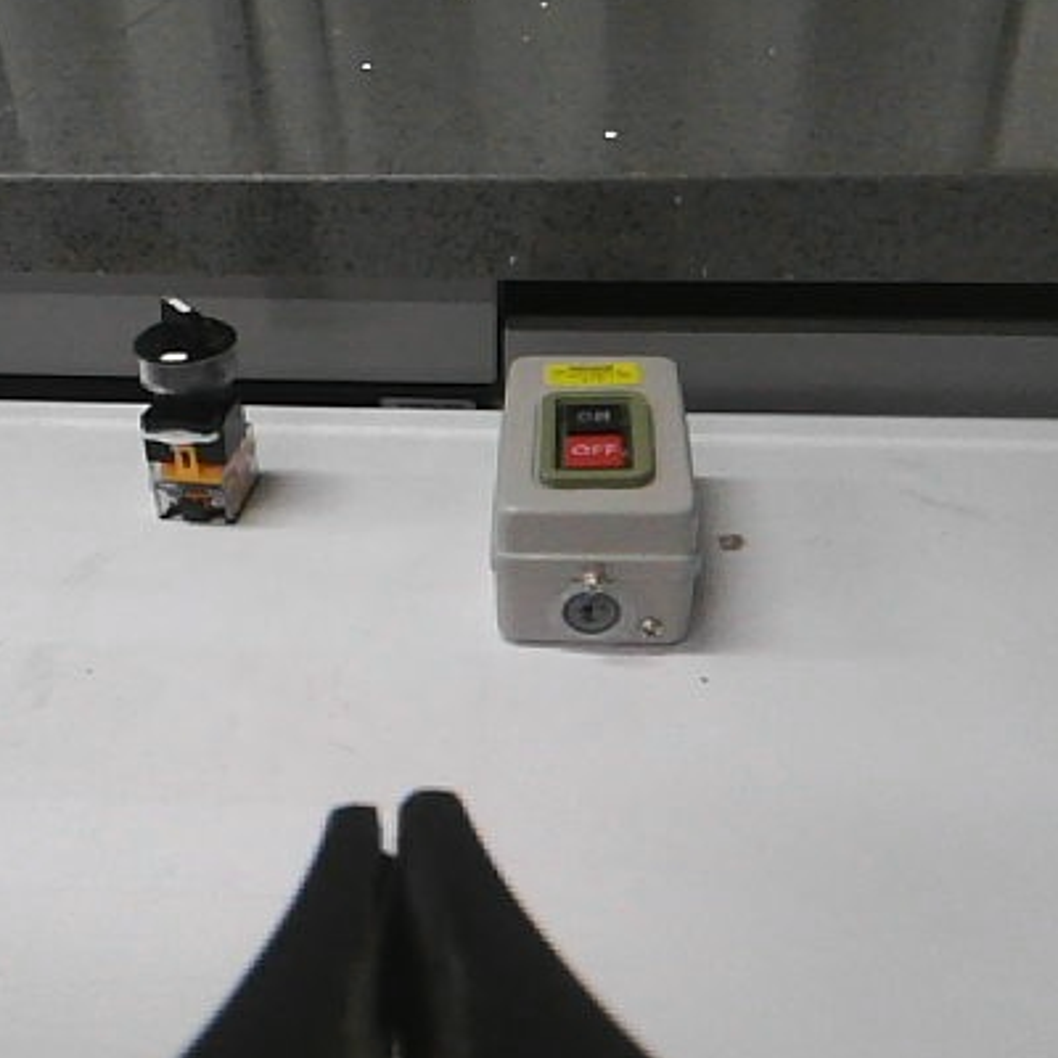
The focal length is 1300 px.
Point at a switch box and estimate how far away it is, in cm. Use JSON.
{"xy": [593, 509], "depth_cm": 36.2}
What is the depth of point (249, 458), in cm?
46.8
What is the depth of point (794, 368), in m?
0.501
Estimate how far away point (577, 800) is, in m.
0.339
